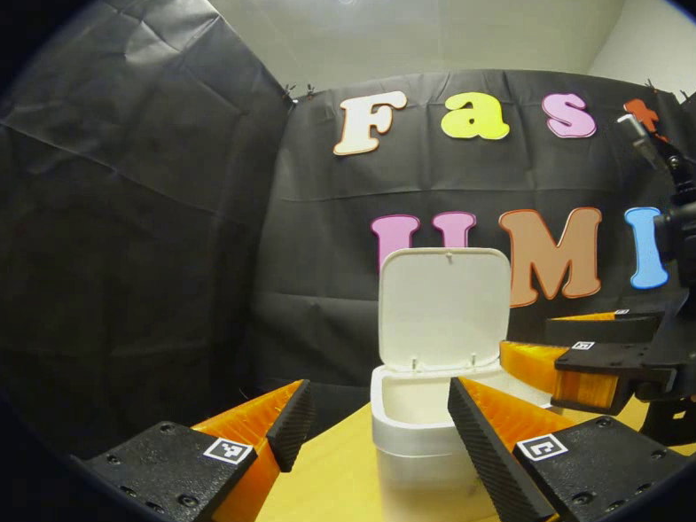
Operator: Is the spot at pixel column 410, row 338 in front of the spot at pixel column 190, row 70, as seen from the camera? (yes/no)
Robot: Yes.
Operator: I'd like to know which is nearer the camera: the spot at pixel column 469, row 442 or the spot at pixel column 313, row 273.
Robot: The spot at pixel column 469, row 442.
Operator: Does the spot at pixel column 418, row 58 sit beyond the 3700mm mark from the camera? (yes/no)
Robot: No.
Operator: For this image, determine the depth of the spot at pixel column 254, row 304. I need it in mm.
Robot: 941mm.
Operator: The spot at pixel column 279, row 326 is less than 500mm from camera, true? (yes/no)
Robot: No.
Operator: How far would I have to move to get from the spot at pixel column 418, row 58 to the spot at pixel column 410, row 338 in a straight line, in mm?
Robot: 2273mm.
